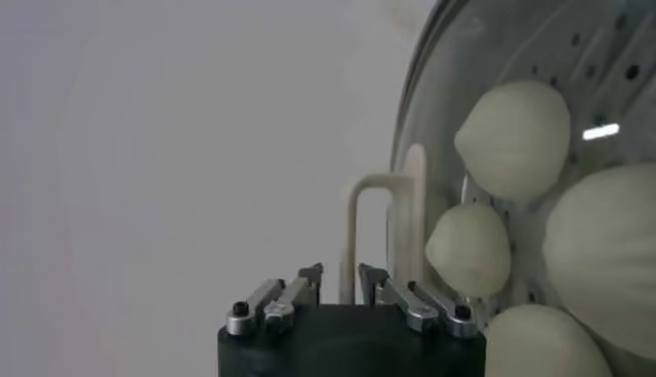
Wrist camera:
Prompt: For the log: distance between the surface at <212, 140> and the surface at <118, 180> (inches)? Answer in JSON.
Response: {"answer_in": 6.2}

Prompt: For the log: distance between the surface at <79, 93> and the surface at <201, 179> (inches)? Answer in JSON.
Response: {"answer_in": 9.1}

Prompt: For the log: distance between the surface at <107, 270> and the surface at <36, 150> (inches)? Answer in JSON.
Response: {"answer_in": 8.6}

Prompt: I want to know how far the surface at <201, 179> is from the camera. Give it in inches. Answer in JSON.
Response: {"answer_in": 20.7}

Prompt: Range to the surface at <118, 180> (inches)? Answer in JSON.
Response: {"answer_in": 20.5}

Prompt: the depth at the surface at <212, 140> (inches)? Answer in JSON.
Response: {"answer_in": 20.8}

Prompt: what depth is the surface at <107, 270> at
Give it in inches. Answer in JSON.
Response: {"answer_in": 20.1}

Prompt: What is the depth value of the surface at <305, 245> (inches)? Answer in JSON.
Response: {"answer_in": 20.3}

